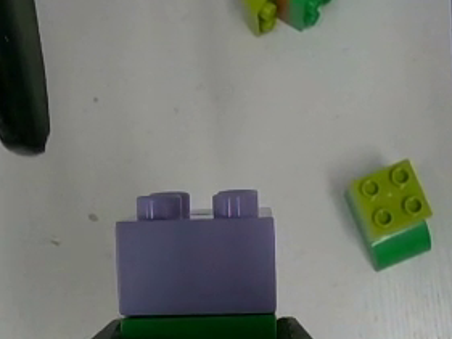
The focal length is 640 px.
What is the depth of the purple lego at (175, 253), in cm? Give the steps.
Actual size ≈ 3.1 cm
Edges: (118, 255), (274, 251)
Size in pixels = √((274 - 118)² + (255 - 251)²) = 156 px
Distance = focal length · actual size / size in pixels = 640 · 3.1 / 156 = 12.7 cm
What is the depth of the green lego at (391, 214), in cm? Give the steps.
Actual size ≈ 3.6 cm
Edges: (358, 229), (425, 201)
Size in pixels = √((425 - 358)² + (229 - 201)²) = 73 px
Distance = focal length · actual size / size in pixels = 640 · 3.6 / 73 = 31.6 cm
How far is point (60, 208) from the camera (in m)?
0.38
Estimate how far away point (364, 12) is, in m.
0.37
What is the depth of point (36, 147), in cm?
10.4
